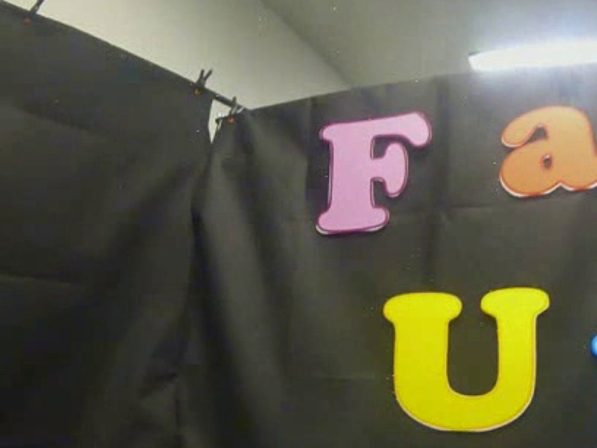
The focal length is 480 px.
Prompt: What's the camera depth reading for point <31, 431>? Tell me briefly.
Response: Close to 71.6 cm.

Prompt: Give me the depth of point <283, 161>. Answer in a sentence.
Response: I'd estimate 114.0 cm.

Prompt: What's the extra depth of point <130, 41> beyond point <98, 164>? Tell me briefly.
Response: Something like 46.9 cm.

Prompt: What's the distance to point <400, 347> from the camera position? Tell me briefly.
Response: Somewhere near 86.1 cm.

